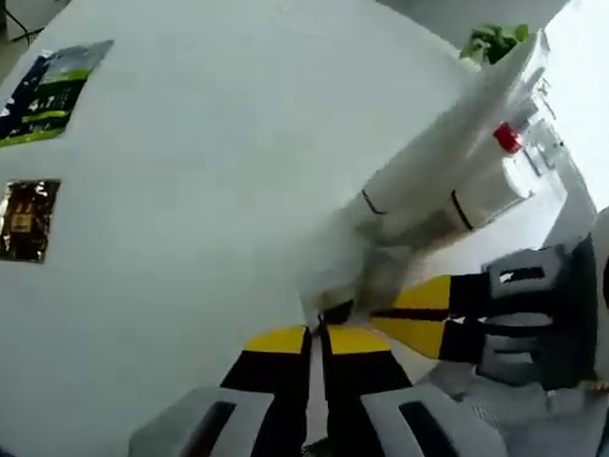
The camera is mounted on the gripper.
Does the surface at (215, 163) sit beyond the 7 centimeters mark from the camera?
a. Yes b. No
a

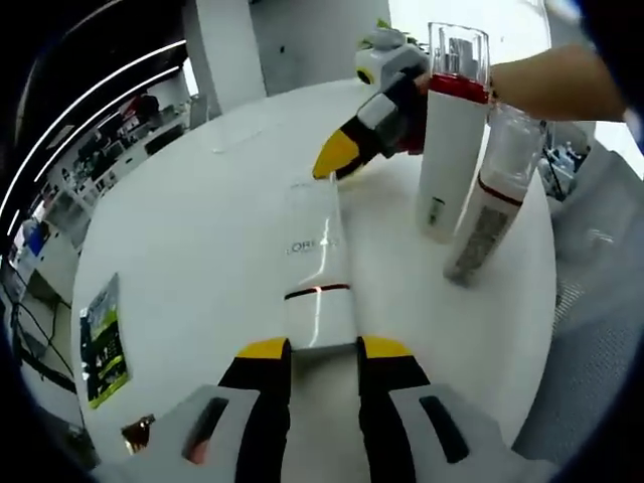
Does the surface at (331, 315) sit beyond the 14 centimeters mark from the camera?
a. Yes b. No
b

